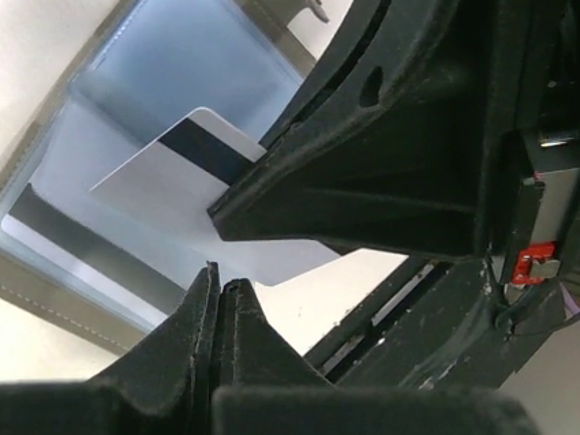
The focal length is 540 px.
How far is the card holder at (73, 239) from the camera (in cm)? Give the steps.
Actual span ≈ 15.8 cm
Edge pixels: (72, 331), (295, 40)
Span in the image = √((295 − 72)² + (331 − 40)²) = 367 px
Depth = focal length × actual span ÷ span in the image = 540 × 15.8 ÷ 367 = 23.2 cm
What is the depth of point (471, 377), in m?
0.372
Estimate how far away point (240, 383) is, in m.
0.076
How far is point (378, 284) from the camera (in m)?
0.308
